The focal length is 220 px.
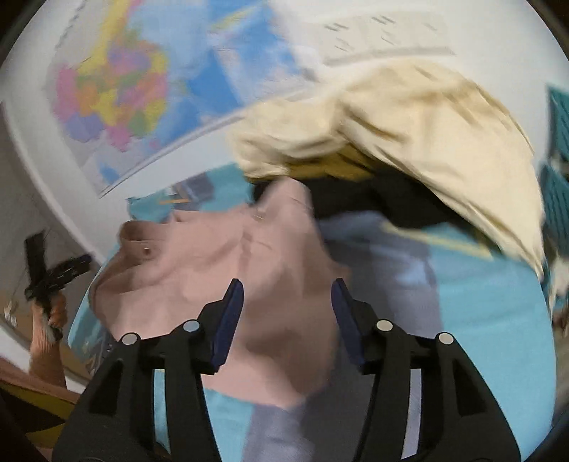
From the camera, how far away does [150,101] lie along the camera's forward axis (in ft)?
1.234

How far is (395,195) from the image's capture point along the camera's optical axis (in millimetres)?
214

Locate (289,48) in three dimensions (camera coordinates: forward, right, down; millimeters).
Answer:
(280, 10, -316)

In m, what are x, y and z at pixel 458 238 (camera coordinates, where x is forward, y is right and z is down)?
(0.185, 0.192, 0.006)

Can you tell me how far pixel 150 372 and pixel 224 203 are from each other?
0.417 meters

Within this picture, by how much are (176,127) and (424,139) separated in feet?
1.606

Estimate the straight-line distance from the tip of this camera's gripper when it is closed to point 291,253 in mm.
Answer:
75

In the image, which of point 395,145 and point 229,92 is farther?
point 229,92

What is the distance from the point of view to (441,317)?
147 mm

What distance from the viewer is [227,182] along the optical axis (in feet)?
1.597

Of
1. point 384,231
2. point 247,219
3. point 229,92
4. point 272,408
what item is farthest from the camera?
point 229,92

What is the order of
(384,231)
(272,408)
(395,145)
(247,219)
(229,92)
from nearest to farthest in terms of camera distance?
(272,408), (395,145), (384,231), (247,219), (229,92)

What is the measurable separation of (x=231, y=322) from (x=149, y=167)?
0.609m

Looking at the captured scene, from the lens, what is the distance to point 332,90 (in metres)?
0.311

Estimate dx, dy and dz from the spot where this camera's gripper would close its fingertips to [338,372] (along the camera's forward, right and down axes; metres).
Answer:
(0.027, 0.045, 0.082)

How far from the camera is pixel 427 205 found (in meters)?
0.202

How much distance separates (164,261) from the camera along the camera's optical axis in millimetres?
313

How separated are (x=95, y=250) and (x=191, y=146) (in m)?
1.255

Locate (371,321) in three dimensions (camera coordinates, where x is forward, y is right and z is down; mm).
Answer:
(78, 35, 35)

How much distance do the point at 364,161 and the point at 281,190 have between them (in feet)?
0.368

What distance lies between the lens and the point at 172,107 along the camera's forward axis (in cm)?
38.7

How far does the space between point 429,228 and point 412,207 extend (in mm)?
35

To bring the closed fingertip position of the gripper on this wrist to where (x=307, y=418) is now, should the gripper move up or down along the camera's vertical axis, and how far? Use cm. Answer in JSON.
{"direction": "down", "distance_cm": 11.8}

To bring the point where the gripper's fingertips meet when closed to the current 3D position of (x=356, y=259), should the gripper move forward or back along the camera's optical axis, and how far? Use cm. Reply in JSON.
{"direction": "forward", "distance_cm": 10.1}

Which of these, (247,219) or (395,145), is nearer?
(395,145)

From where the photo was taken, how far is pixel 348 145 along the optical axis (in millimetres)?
266

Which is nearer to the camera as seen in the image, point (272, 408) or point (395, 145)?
point (272, 408)
